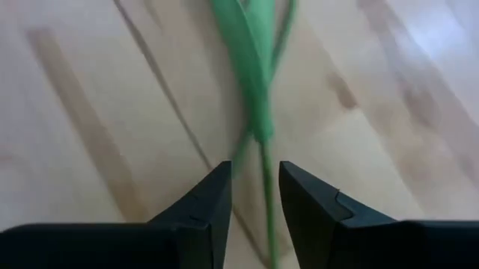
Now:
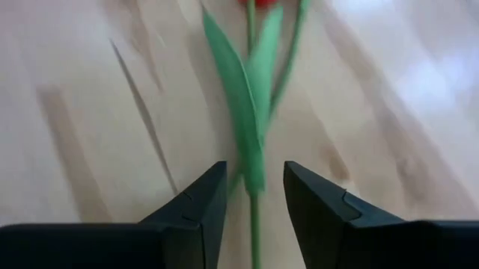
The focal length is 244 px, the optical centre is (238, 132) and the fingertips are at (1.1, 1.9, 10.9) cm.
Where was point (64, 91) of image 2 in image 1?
[57, 30]
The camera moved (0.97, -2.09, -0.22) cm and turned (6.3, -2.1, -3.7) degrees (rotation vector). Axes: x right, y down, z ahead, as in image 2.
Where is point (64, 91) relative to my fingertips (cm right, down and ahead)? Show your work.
Same point in image 1: (57, 30)
Lens distortion: small
Corrected for the turn = (57, 30) rotated by (-6.3, 2.1, 3.7) degrees = (83, 52)
Shift in y = 52 - 91 = -39 px
Pixels from centre = 52 - 132 = -80 px
Depth = (focal length * move down - pixels from centre * move ahead) / shift = (244 * (-2.09) - (-80) * (-0.22)) / (-39) = (-509.96 - 17.6) / (-39) = -527.56 / (-39) = 13.5 cm
Right of the camera = (x - centre x) * depth / focal length = (64 - 238) * 13.5 / 244 = -9.6 cm
Down from the camera = (y - centre y) * depth / focal length = (91 - 132) * 13.5 / 244 = -2.3 cm
Offset = (right, down, depth) - fingertips = (-9.6, -2.3, 13.5) - (1.1, 1.9, 10.9) = (-10.7, -4.2, 2.6) cm
Between the fingers? no
